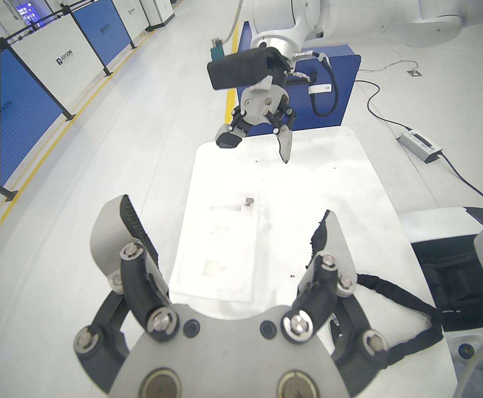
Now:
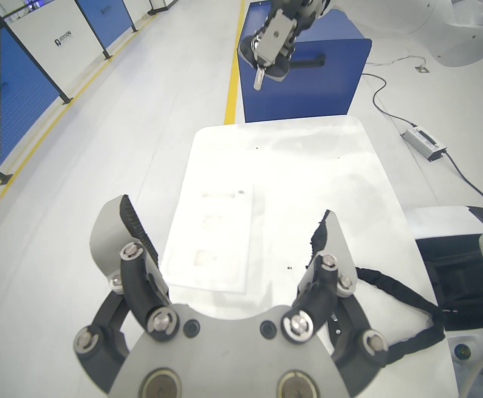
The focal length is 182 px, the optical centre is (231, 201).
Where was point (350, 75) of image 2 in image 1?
[342, 89]
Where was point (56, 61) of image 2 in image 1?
[58, 80]
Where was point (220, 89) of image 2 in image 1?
[218, 102]
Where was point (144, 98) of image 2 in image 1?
[145, 113]
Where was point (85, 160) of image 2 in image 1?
[90, 175]
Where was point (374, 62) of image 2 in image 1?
[366, 69]
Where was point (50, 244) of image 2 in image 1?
[57, 259]
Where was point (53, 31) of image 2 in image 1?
[55, 51]
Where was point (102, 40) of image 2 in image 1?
[102, 58]
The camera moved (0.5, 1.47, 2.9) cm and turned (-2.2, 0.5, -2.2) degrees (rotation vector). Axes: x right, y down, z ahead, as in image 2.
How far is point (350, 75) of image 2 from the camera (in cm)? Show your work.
Match in image 1: (342, 89)
Lens distortion: too large to triangulate
Estimated depth ≈ 56.1 cm
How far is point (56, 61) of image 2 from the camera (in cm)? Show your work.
Match in image 1: (58, 80)
Lens distortion: too large to triangulate
Estimated depth ≈ 231.4 cm
